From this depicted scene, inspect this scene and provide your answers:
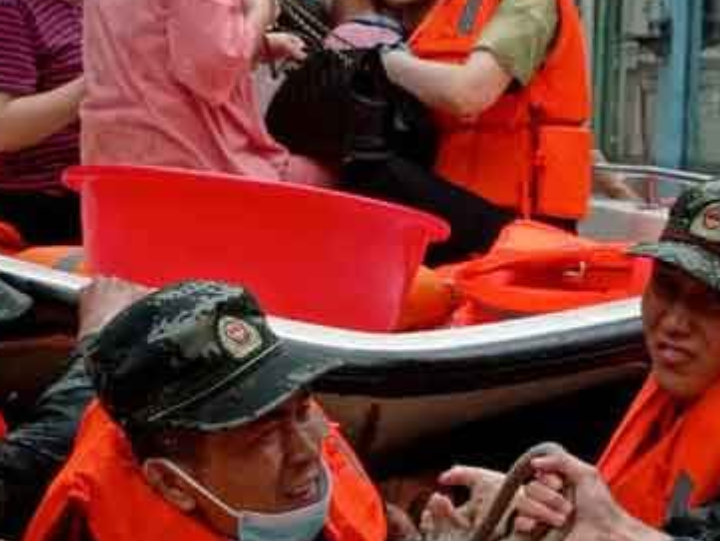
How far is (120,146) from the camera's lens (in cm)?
492

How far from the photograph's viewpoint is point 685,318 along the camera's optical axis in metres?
3.89

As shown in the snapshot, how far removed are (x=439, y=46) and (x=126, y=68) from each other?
1101 mm

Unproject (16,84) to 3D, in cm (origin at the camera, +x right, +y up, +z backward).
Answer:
(-91, 49, -551)

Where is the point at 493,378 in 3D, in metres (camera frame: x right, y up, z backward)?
(0.31, -0.25, -4.88)

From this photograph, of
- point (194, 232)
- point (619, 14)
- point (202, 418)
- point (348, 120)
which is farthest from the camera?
point (619, 14)

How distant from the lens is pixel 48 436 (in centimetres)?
426

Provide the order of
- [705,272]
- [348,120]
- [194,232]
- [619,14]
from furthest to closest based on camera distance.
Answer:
[619,14] > [348,120] > [194,232] > [705,272]

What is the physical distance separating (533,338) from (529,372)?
84 millimetres

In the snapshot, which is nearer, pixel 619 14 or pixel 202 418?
pixel 202 418

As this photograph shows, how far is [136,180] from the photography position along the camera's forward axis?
4578 millimetres

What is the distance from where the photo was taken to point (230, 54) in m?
4.69

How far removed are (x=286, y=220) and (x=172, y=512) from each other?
5.02ft

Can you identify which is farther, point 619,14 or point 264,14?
point 619,14

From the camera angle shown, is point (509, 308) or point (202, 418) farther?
point (509, 308)

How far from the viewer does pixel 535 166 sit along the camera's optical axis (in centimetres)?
573

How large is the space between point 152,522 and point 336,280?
1685mm

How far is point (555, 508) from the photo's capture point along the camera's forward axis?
342 cm

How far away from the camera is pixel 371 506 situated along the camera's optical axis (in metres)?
3.66

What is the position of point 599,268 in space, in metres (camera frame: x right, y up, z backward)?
(0.61, 0.01, -5.39)

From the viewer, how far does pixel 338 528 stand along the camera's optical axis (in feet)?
11.3

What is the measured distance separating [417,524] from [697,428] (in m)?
1.19

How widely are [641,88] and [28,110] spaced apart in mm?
16452
